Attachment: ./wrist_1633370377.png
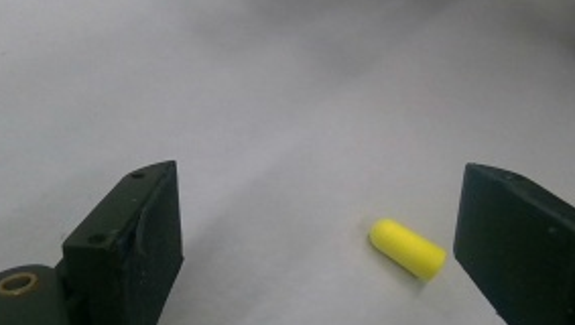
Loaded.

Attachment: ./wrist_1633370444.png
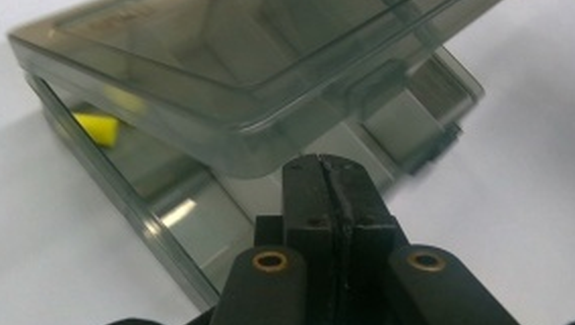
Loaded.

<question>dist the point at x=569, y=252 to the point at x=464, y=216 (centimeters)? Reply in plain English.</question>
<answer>Best guess: 8.2 cm.</answer>
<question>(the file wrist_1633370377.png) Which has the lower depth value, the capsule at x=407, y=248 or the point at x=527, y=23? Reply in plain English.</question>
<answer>The capsule at x=407, y=248 is nearer the lens.</answer>
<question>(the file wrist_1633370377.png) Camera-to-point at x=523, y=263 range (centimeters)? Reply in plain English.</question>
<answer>The point at x=523, y=263 sits about 8.3 cm away.</answer>
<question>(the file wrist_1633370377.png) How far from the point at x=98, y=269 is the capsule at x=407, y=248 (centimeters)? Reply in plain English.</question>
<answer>Roughly 10.7 cm.</answer>
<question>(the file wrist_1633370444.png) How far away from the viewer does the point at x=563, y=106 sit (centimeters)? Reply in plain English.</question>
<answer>About 35.4 cm.</answer>
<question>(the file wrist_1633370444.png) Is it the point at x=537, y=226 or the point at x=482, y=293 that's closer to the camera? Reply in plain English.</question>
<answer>Should be the point at x=482, y=293.</answer>
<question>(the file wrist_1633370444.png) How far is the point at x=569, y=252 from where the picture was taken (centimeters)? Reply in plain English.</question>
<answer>Depth: 28.6 cm.</answer>
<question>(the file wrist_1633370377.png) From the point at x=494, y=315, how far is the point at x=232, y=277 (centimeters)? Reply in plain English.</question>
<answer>roughly 9.7 cm</answer>
